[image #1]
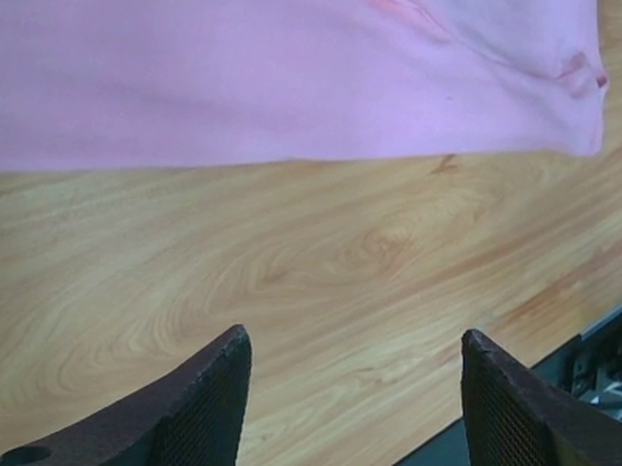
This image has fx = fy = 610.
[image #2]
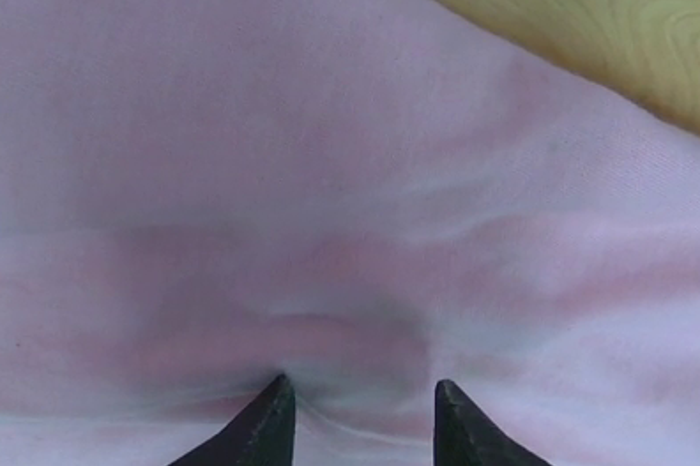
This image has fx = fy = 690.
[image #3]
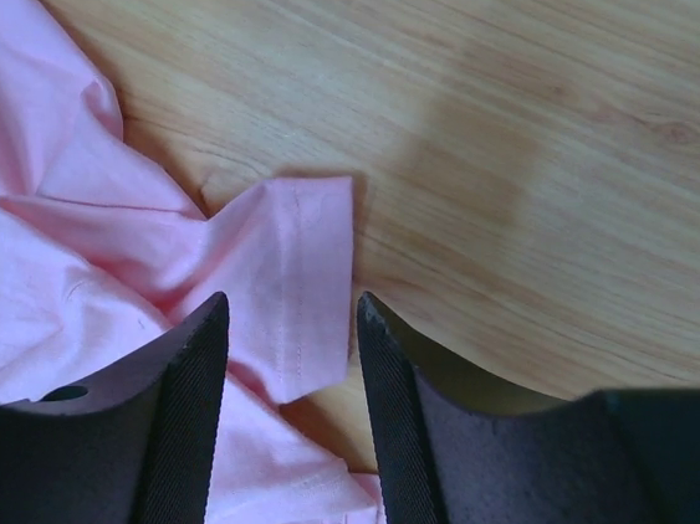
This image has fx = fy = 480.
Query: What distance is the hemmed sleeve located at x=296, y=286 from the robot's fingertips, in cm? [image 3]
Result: The hemmed sleeve located at x=296, y=286 is 0.9 centimeters away.
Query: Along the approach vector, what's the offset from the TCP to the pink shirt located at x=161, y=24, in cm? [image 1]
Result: 14.5 centimeters from the fingertips.
